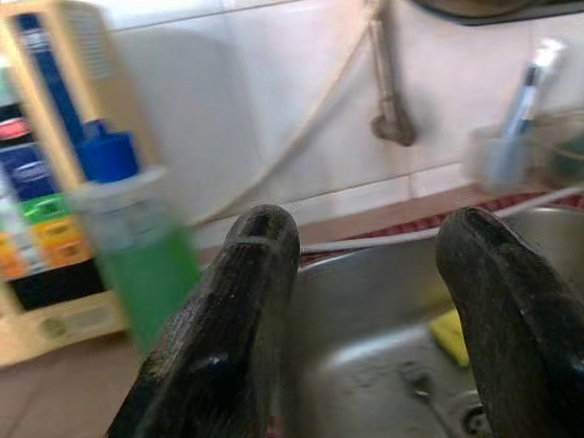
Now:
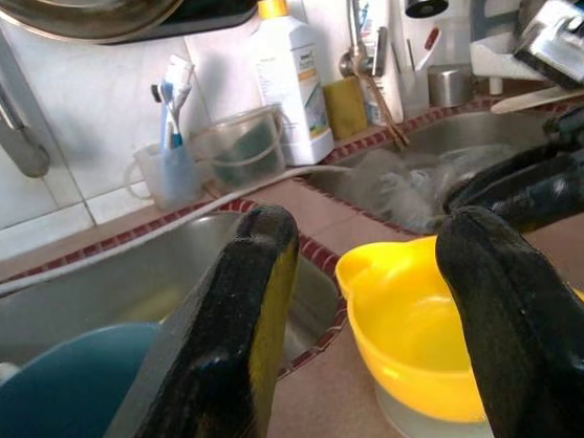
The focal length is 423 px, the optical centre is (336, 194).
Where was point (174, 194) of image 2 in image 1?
[501, 179]
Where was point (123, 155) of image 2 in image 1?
[457, 133]
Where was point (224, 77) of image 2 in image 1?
[560, 64]
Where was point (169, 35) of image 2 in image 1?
[525, 17]
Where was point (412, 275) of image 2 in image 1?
out of view
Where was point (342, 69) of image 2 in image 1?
out of view
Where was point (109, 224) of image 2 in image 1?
[427, 200]
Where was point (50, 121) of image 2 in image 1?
[408, 94]
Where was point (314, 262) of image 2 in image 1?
out of view
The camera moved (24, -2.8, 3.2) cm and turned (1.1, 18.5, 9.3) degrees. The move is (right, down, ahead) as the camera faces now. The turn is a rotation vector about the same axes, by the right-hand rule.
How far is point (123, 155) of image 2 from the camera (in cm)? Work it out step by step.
Match in image 1: (457, 133)
Lens distortion: small
Without the rotation = (457, 133) rotated by (-1.1, -18.5, -9.3) degrees = (307, 136)
Disparity in x = 307 - 123 = 184 px
Pixels from centre = 307 - 336 = -29 px
Depth = (focal length · move right - pixels from centre · move ahead) / disparity = (423 · 24 - (-29) · 3.2) / 184 = (10152 - (-92.8)) / 184 = 10244.8 / 184 = 55.7 cm
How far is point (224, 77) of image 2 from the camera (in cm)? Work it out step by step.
Match in image 1: (560, 64)
Lens distortion: small
Without the rotation = (560, 64) rotated by (-1.1, -18.5, -9.3) degrees = (386, 65)
Disparity in x = 386 - 224 = 162 px
Pixels from centre = 386 - 336 = 50 px
Depth = (focal length · move right - pixels from centre · move ahead) / disparity = (423 · 24 - 50 · 3.2) / 162 = (10152 - 160) / 162 = 9992 / 162 = 61.7 cm
